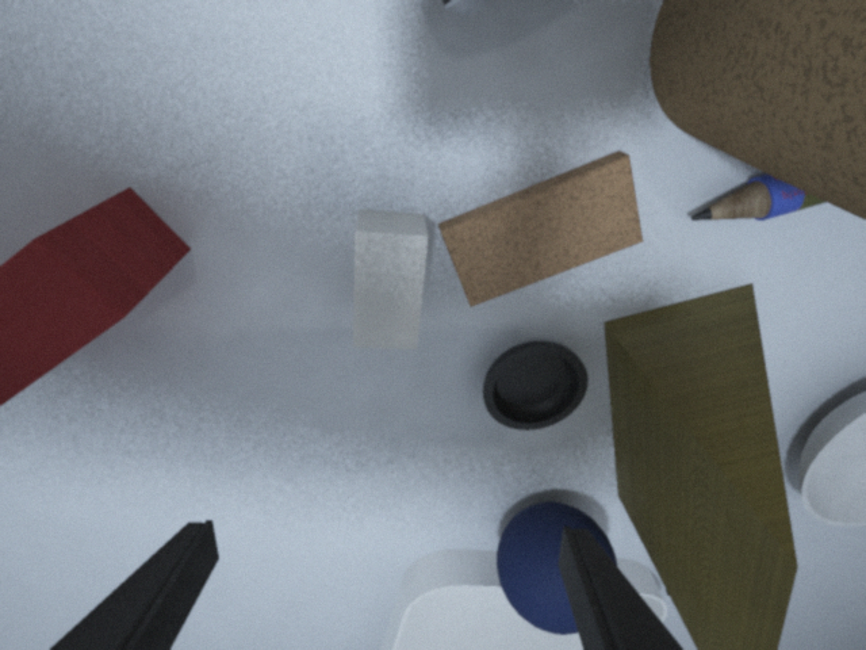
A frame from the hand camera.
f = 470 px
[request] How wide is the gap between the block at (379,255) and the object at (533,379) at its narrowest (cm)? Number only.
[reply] 4.3
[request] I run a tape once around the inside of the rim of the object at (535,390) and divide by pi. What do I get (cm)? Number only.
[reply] 4.3
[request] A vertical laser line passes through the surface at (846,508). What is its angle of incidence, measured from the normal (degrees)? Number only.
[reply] 58
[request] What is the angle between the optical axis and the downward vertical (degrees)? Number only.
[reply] 31
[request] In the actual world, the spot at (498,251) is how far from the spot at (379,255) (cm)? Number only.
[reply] 5.1
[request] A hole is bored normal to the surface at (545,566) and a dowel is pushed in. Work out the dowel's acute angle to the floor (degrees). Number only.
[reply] 29
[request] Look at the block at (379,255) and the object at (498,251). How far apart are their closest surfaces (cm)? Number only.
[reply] 0.6
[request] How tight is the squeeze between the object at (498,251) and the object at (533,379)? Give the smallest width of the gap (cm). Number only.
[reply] 2.9
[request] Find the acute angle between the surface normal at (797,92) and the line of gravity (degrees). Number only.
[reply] 86
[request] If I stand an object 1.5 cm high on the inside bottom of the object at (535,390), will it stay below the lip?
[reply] no
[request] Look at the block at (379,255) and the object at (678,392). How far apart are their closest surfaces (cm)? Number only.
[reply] 9.2
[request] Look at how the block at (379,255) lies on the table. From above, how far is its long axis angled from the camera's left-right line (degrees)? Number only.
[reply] 84
